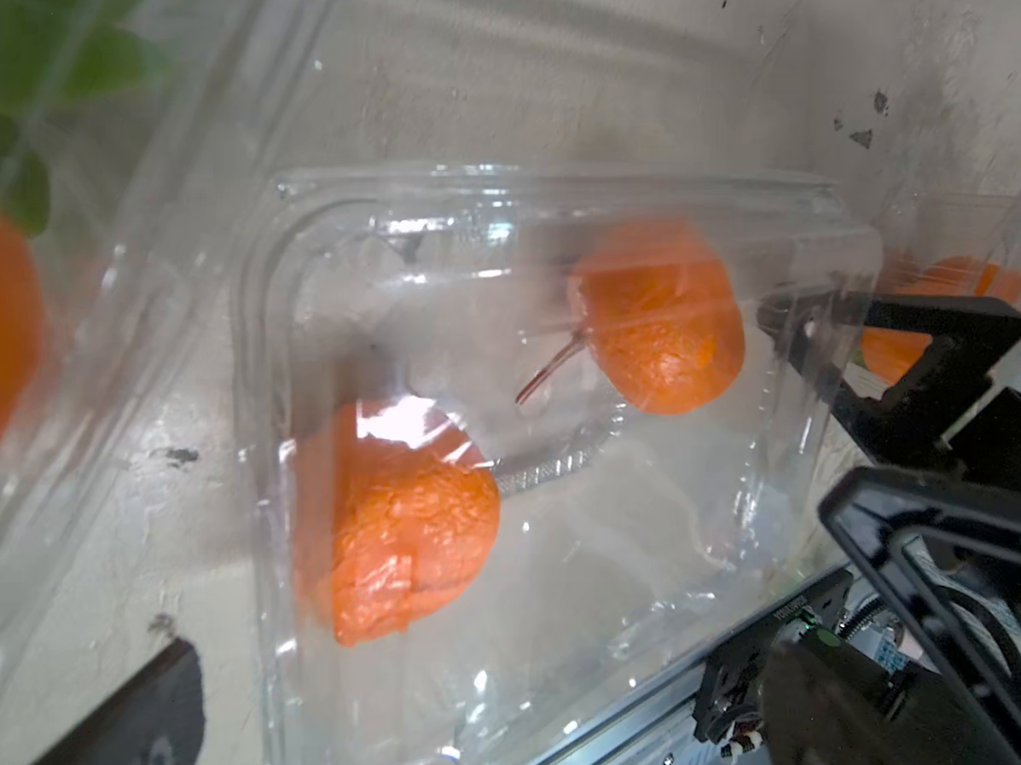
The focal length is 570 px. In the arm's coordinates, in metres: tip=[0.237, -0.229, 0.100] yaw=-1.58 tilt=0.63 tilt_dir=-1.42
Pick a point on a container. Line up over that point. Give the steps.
Container: pixel (419, 286)
Going straight down, the gripper lands at: (368, 513)
Error right in the image ≈ 0.032 m
Error up in the image ≈ 0.038 m
Image right, in the arm's axes = (cos(yaw), sin(yaw)) = (cos(-1.58), sin(-1.58)) = (-0.009, -1.000)
Image up, in the arm's axes = (-sin(yaw), cos(yaw)) = (1.000, -0.009)
Move = error right × image right + error up × image up = 0.032 × (-0.009, -1.000) + 0.038 × (1.000, -0.009) = (0.038, -0.032) m
Goal = tip + move = (0.237, -0.229) + (0.038, -0.032) = (0.275, -0.261) m
Distance to move = √(0.038² + (-0.032)²) = 0.050 m
Lined up to begin with (within 0.02 m)? 0.050 ≥ 0.02, so no
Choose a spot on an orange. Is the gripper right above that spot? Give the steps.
Orange: pixel (407, 493)
Going straight down, the gripper lands at: (368, 513)
Error right in the image ≈ 0.011 m
Error up in the image ≈ 0.000 m
Image right, in the arm's axes = (cos(yaw), sin(yaw)) = (cos(-1.58), sin(-1.58)) = (-0.009, -1.000)
Image up, in the arm's axes = (-sin(yaw), cos(yaw)) = (1.000, -0.009)
Move = error right × image right + error up × image up = 0.011 × (-0.009, -1.000) + 0.000 × (1.000, -0.009) = (0.000, -0.011) m
Goal = tip + move = (0.237, -0.229) + (0.000, -0.011) = (0.237, -0.240) m
Distance to move = √(0.000² + (-0.011)²) = 0.011 m
Lined up (within 0.02 m)? 0.011 < 0.02, so yes
